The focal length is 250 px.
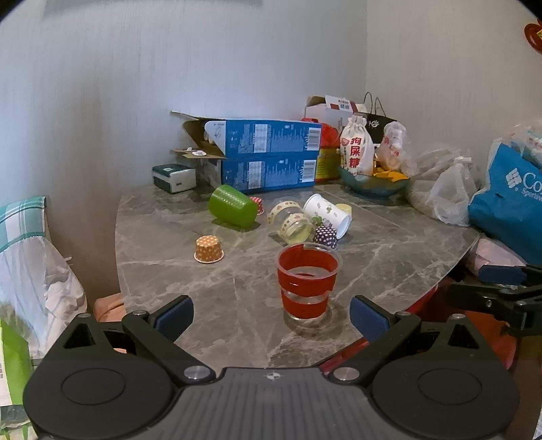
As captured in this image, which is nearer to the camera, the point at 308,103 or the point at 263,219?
the point at 263,219

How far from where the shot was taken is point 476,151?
68.5cm

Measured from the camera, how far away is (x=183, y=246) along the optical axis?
41.8cm

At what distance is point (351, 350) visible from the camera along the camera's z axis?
250mm

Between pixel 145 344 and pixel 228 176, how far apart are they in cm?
59.2

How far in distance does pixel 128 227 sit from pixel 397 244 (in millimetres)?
559

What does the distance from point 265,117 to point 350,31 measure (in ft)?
2.174

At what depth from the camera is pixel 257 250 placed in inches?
16.49

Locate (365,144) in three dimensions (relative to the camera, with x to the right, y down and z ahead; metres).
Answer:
(0.274, -0.273, 0.655)

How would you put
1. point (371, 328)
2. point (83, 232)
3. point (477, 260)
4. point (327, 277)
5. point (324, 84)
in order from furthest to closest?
point (324, 84) → point (83, 232) → point (477, 260) → point (327, 277) → point (371, 328)

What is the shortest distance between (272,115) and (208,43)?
0.371m

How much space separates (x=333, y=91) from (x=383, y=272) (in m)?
0.927

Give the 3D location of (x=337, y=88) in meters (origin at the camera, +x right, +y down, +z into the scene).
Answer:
(0.300, -0.684, 0.965)

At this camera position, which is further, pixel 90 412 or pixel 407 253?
pixel 407 253

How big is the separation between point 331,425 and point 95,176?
84.8 cm

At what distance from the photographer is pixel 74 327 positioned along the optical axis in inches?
2.73

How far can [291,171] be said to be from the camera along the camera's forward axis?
0.709 m

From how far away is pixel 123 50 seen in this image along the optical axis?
49.9 centimetres

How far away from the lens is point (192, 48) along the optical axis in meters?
0.610

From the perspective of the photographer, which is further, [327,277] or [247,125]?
[247,125]

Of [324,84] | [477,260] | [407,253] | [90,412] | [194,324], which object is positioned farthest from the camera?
[324,84]

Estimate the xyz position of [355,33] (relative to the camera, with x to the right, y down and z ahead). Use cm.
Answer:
(41.2, -99.6, 86.3)

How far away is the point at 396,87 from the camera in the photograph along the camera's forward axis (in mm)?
899
